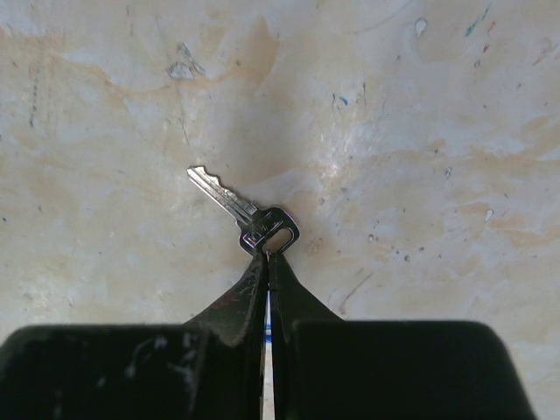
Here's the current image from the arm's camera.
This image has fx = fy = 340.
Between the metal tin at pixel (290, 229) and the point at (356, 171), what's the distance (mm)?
I don't see the metal tin anywhere in the frame.
Where in the image can you see the loose silver key?
(232, 199)
